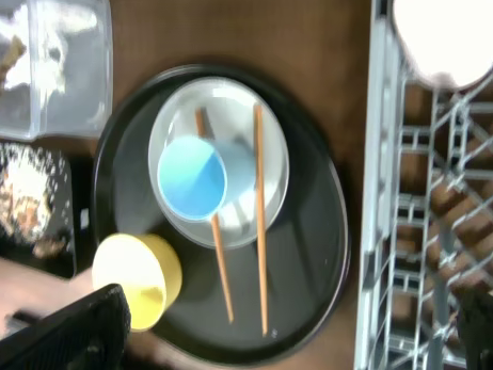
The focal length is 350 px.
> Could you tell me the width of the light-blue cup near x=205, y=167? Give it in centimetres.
Around 9.7 cm across.
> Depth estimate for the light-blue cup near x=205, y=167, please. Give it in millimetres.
The light-blue cup near x=205, y=167 sits about 324 mm away.
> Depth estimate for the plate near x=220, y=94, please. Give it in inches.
About 15.2 in from the camera.
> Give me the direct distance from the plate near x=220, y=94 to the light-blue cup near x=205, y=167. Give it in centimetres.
Around 10.5 cm, point to point.
